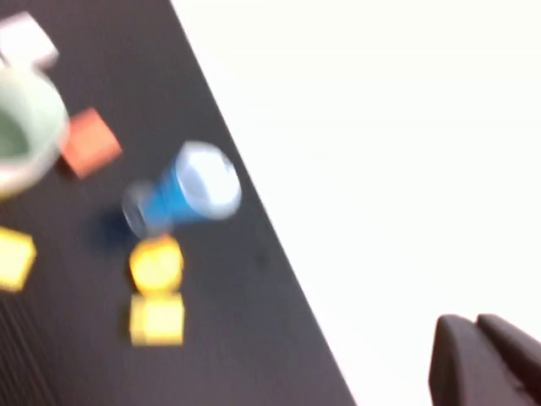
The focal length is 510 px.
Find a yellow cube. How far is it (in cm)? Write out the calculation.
Position in the image: (18, 249)
Endpoints: (18, 233), (18, 290)
Apparent size = 290 - 233 = 57 px
Actual size ≈ 5.1 cm
Distance from the camera = focal length * actual size / apparent size = 510 * 5.1 / 57 = 45.6 cm
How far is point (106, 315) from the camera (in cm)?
48.7
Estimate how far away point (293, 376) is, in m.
0.607
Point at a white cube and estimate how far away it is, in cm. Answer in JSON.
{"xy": [27, 46], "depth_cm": 49.9}
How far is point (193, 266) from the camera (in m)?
0.553
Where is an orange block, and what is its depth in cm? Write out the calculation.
Position in the image: (93, 145)
Endpoints: (71, 122), (103, 165)
Apparent size = sqrt((103 - 71)^2 + (165 - 122)^2) = 54 px
Actual size ≈ 5.2 cm
Distance from the camera = focal length * actual size / apparent size = 510 * 5.2 / 54 = 49.1 cm
